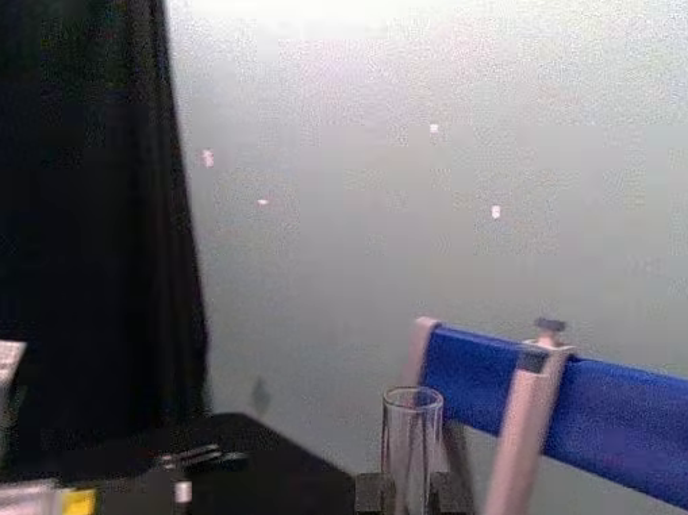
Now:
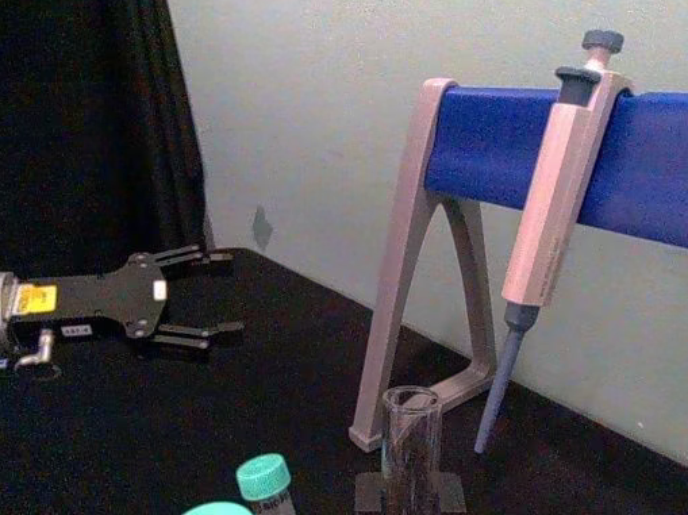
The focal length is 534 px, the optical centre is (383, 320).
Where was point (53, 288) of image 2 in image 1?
[91, 494]
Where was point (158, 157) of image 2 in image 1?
[169, 328]
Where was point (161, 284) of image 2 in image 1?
[185, 486]
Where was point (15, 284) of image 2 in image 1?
[58, 491]
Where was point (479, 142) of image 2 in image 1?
[462, 375]
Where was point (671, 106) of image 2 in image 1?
[606, 374]
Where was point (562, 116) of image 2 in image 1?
[525, 380]
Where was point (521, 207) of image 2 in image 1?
[498, 434]
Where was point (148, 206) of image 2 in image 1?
[154, 371]
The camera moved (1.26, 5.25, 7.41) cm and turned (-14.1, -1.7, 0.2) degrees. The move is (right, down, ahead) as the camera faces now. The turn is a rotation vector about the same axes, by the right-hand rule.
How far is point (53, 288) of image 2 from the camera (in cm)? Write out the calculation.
Match in image 1: (91, 494)
Lens distortion: small
With the camera's turn undone = (91, 494) rotated by (14.1, 1.7, -0.2) degrees = (125, 356)
Disparity in x = 125 - 53 = 72 px
Pixels from centre = 125 - 383 = -258 px
Depth = (focal length × move right - pixels from centre × move ahead) / disparity = (534 × 1.26 - (-258) × 7.41) / 72 = (672.84 - (-1911.78)) / 72 = 2584.62 / 72 = 35.9 cm
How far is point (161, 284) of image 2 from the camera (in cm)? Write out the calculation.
Match in image 1: (185, 486)
Lens distortion: small
With the camera's turn undone = (185, 486) rotated by (14.1, 1.7, -0.2) degrees = (211, 349)
Disparity in y = 349 - 284 = 65 px
Pixels from centre = 349 - 320 = 29 px
Depth = (focal length × move down - pixels from centre × move ahead) / disparity = (534 × 5.25 - 29 × 7.41) / 65 = (2803.5 - 214.89) / 65 = 2588.61 / 65 = 39.8 cm
